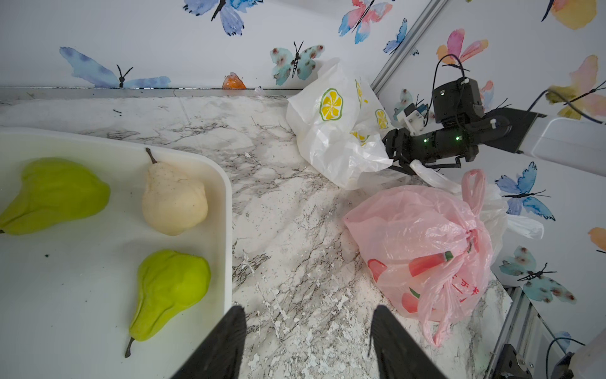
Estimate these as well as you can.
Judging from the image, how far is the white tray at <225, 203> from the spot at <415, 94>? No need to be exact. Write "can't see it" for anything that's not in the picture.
approximately 699 mm
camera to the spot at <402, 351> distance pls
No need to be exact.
approximately 68 mm
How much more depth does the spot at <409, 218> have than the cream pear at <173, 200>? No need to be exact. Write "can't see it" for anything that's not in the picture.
approximately 81 mm
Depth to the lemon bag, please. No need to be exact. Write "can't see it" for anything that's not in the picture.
approximately 428 mm
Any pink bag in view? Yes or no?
yes
